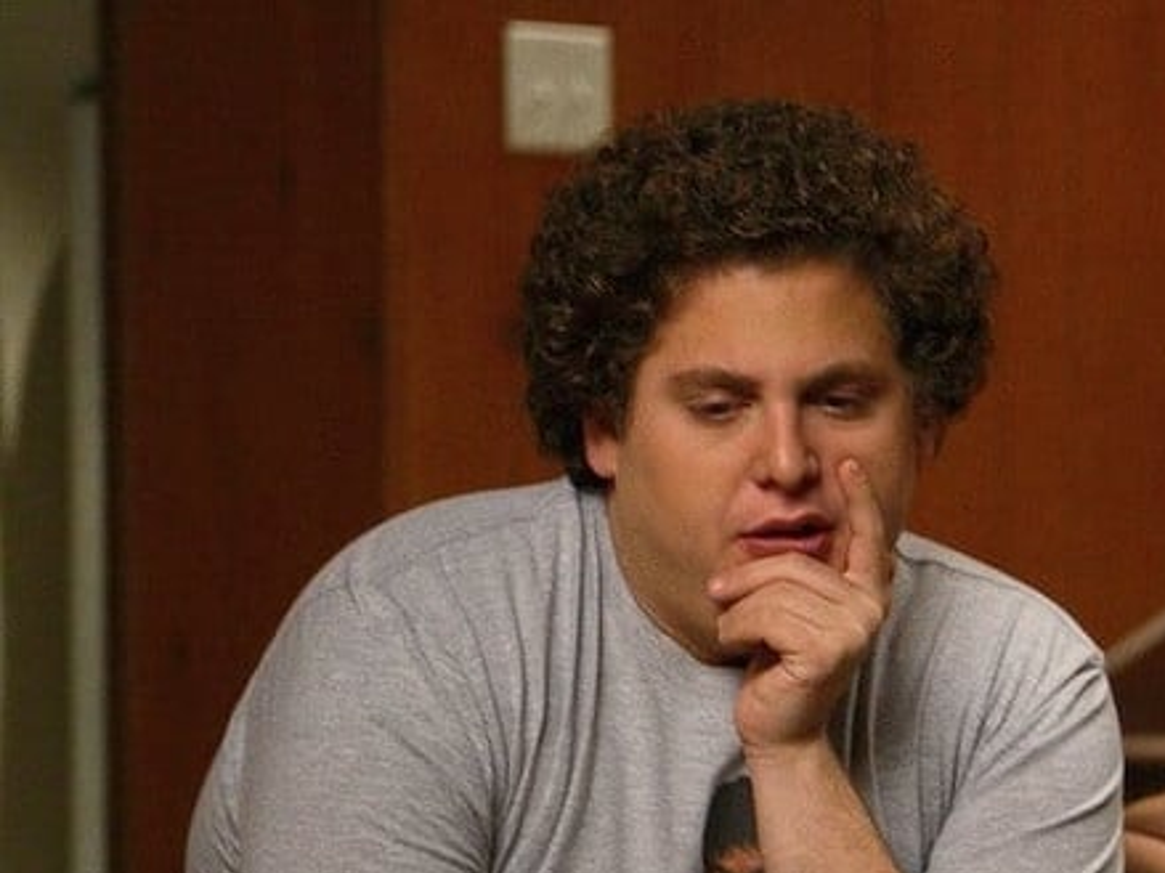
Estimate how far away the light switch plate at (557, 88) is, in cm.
703.8
